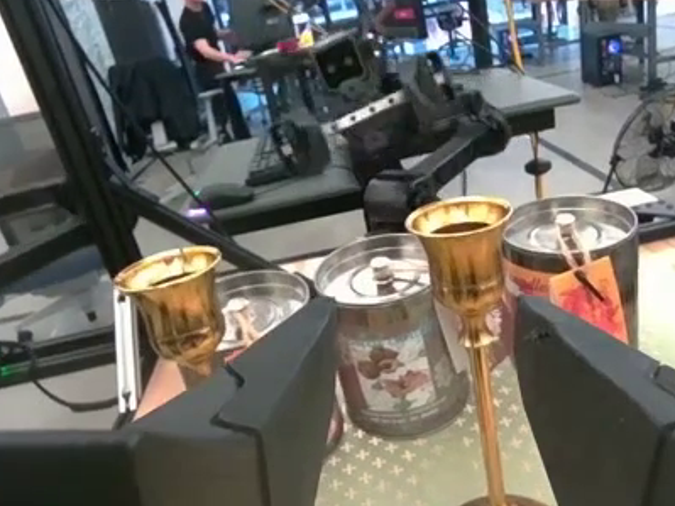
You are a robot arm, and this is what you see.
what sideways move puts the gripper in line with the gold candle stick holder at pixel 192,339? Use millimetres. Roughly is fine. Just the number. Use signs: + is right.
-65
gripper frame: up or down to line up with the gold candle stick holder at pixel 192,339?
down
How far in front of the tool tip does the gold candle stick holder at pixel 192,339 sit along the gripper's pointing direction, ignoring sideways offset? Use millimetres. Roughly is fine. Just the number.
42
